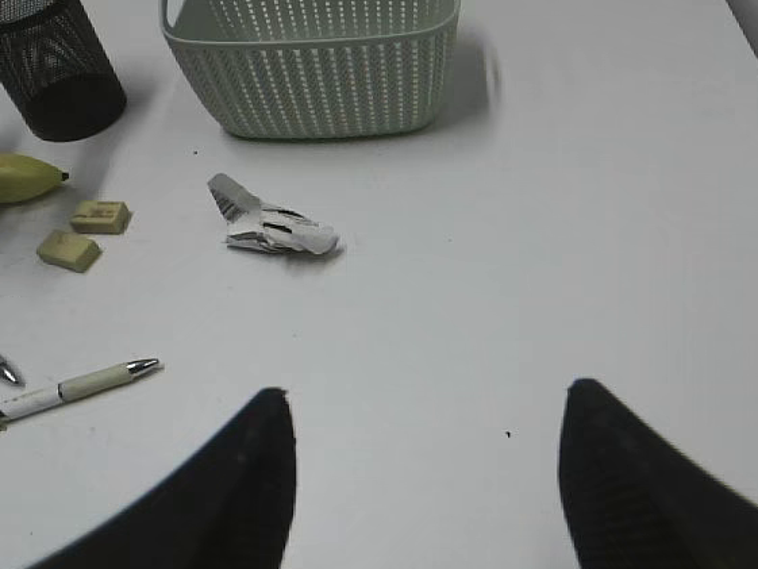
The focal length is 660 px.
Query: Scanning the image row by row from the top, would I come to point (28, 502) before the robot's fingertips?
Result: no
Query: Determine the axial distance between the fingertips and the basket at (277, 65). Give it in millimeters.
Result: 373
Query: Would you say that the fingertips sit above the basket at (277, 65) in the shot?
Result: no
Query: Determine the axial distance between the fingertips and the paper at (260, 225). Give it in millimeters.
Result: 324
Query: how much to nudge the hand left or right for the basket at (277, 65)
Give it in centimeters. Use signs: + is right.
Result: -9.4
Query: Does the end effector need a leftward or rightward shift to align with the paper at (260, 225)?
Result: left
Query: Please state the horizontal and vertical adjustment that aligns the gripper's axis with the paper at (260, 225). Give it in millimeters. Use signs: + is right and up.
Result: (-106, -68)
